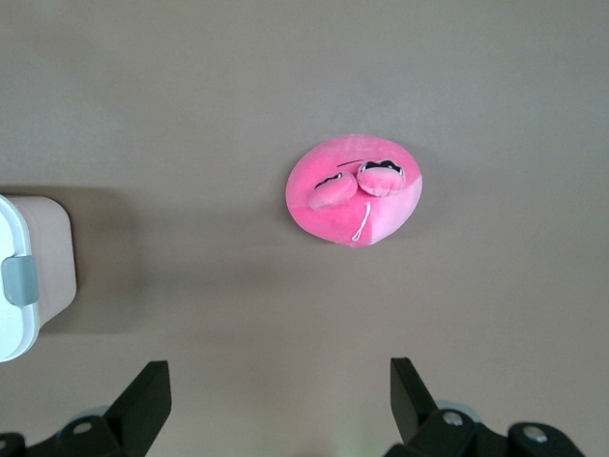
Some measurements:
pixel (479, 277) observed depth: 62.7 cm
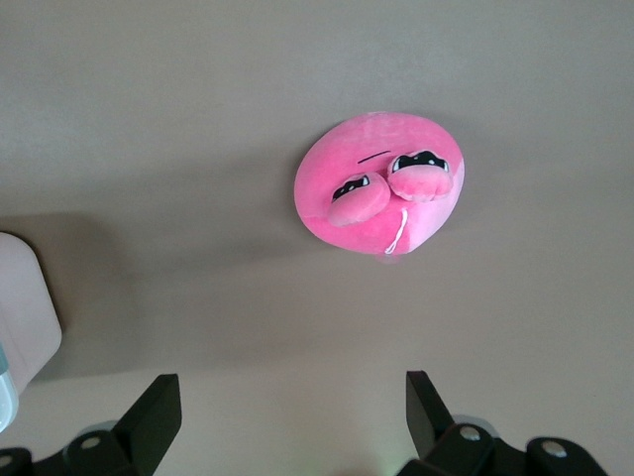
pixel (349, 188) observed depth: 35.1 cm
